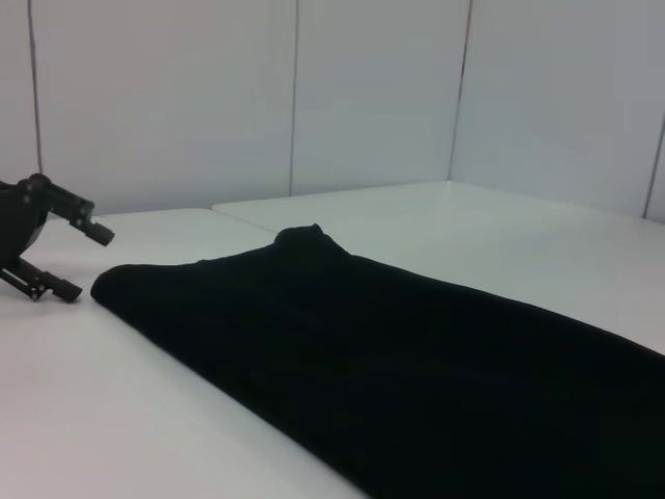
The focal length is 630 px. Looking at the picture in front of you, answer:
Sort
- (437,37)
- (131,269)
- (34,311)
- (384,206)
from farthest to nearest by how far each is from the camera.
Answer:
1. (437,37)
2. (384,206)
3. (131,269)
4. (34,311)

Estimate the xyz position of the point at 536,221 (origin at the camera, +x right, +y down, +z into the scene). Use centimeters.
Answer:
(30.9, -4.5, 98.5)

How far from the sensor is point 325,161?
1123 millimetres

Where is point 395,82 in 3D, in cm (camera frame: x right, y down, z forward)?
(10.6, -31.3, 117.5)

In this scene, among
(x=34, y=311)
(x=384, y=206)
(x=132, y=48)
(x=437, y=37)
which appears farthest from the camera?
(x=437, y=37)

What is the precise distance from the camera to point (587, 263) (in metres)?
0.760

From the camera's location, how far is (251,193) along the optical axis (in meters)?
1.045

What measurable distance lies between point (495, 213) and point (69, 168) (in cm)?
64.6

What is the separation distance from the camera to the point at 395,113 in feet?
3.918

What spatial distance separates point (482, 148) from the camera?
4.129 feet

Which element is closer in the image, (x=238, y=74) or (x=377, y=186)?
(x=238, y=74)

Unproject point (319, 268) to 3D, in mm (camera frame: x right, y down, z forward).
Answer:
(-20, 19, 660)

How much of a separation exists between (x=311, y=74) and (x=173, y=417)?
796 millimetres

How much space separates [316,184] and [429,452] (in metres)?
0.817

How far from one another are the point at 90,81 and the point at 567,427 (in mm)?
741

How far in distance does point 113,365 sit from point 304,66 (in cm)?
73.3

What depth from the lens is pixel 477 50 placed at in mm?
1236

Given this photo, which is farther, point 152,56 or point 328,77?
point 328,77

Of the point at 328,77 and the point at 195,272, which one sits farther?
the point at 328,77

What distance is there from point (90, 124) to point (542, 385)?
2.273ft

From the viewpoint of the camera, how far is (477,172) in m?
1.275

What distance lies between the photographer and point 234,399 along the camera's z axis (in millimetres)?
389

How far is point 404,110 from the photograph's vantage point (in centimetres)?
120.8
